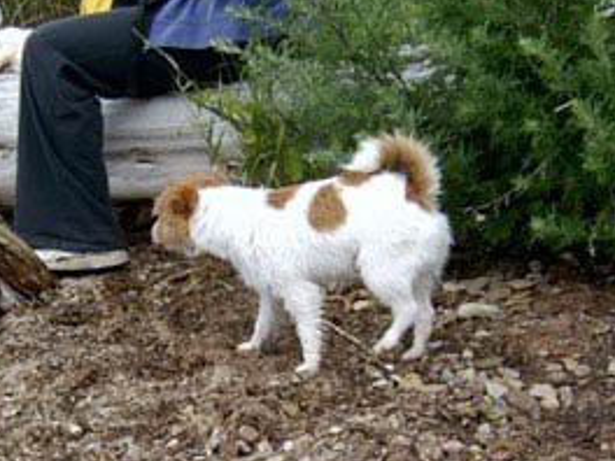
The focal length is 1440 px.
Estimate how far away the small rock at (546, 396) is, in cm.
409.8
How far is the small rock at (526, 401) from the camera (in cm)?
406.2
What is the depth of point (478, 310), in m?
4.77
